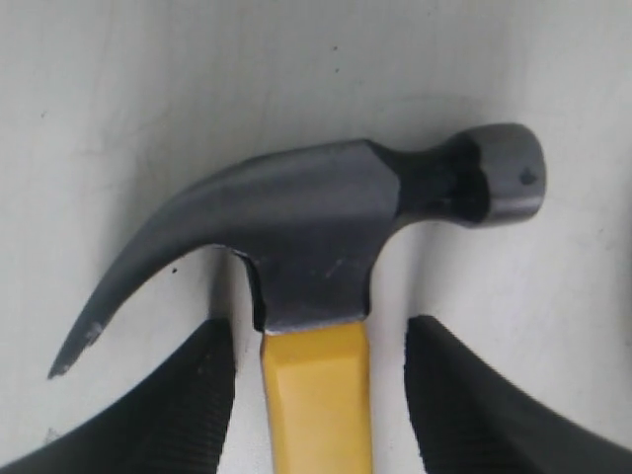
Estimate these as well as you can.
How far are the gripper fingertips from the hammer handle in centimetres? -> 1.4 cm
